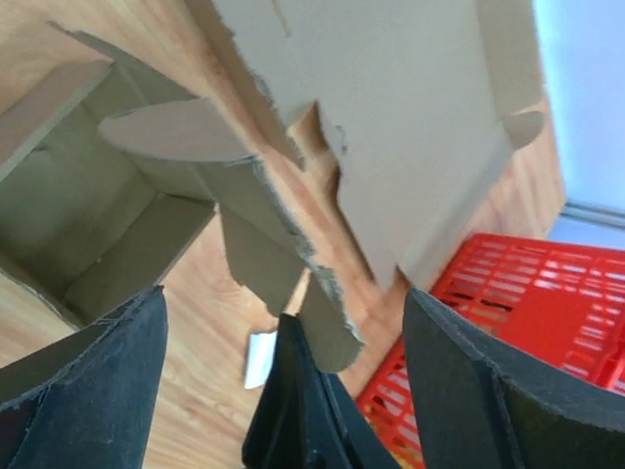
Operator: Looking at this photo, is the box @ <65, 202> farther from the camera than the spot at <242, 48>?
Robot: No
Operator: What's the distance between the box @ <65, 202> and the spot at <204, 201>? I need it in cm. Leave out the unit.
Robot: 8.7
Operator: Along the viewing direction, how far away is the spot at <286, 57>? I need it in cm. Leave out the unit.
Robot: 42.2
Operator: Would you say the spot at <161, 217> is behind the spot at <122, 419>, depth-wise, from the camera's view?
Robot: Yes
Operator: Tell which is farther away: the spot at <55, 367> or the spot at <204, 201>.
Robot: spot at <204, 201>
